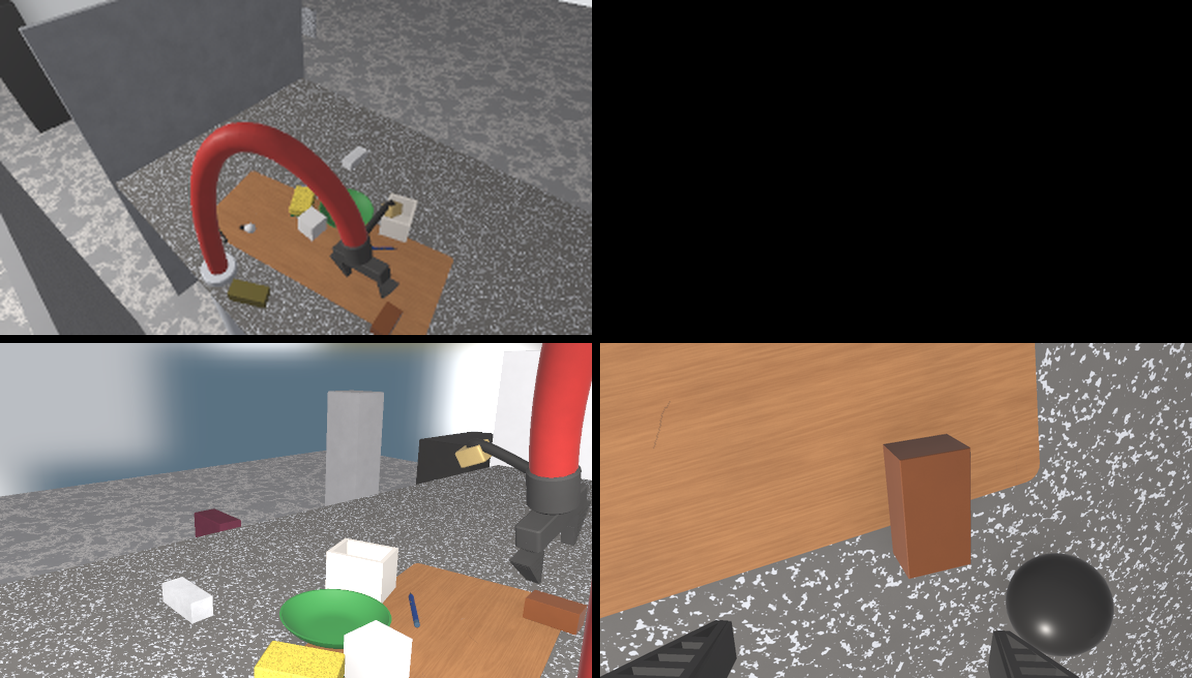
Judge whether the spot at <1038, 380> lies more than 13 cm away from the camera. True or false?
Answer: True.
Based on this photo, what's the distance between the ball located at <1059, 604> and the block located at <929, 503> in cm?
Answer: 10.3
the spot at <1124, 502> vs the block located at <929, 503>, which is further away
Answer: spot at <1124, 502>
